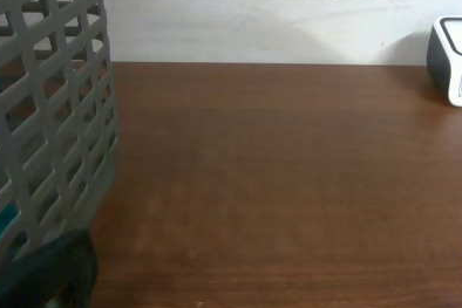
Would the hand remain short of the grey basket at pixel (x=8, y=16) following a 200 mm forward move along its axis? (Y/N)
N
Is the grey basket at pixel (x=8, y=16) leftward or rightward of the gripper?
Confirmed: left.
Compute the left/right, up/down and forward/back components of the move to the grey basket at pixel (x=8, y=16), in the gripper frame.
It's 139 mm to the left, 32 mm up and 121 mm forward in the gripper's frame.
